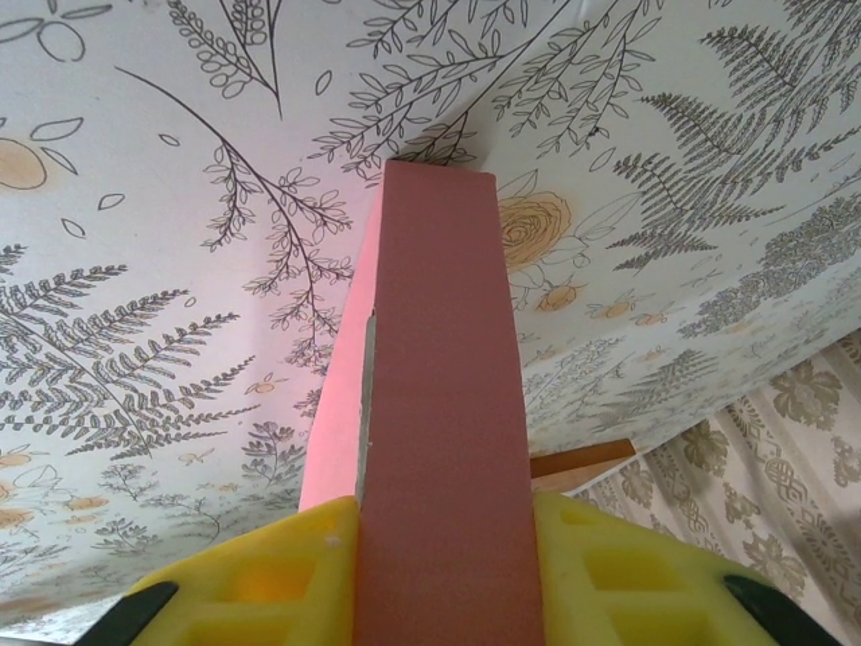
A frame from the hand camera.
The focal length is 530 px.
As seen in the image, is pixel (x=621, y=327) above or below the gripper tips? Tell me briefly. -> Pixel (x=621, y=327) appears above the gripper tips in the image.
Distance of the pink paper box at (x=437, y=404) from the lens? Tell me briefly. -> Estimated at 8.9 cm.
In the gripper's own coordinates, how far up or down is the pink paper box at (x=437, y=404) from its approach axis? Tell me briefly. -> About 2.1 cm up.
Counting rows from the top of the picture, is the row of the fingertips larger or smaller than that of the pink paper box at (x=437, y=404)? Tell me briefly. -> The row number is larger for the fingertips.
